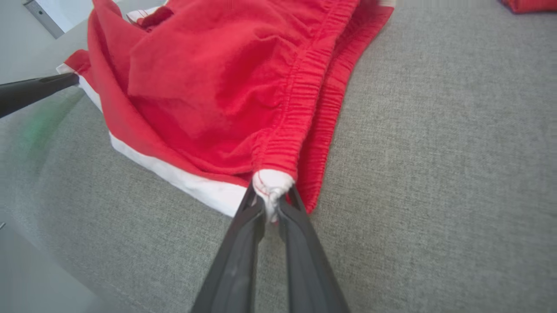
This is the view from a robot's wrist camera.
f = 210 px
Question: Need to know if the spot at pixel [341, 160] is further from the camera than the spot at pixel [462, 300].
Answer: Yes.

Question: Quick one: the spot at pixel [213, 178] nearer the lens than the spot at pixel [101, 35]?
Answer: Yes.

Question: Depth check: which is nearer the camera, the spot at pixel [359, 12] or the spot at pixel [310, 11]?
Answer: The spot at pixel [310, 11].

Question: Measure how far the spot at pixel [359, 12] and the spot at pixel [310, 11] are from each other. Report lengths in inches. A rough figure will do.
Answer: 2 in.

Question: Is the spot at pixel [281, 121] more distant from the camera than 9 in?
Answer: No.

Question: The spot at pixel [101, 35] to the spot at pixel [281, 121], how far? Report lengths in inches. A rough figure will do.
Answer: 6 in.

